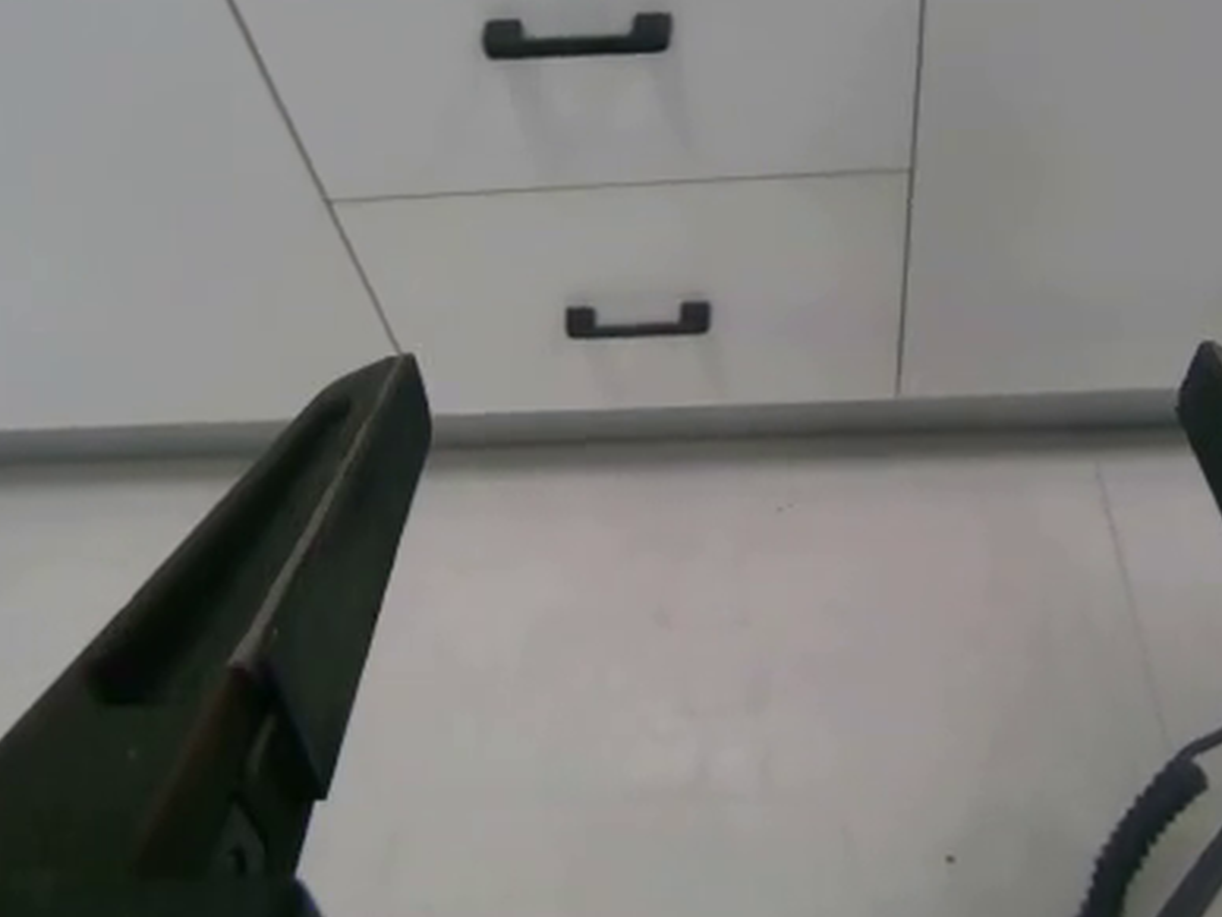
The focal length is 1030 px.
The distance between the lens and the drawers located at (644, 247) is 71 cm.
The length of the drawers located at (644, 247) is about 37 cm.
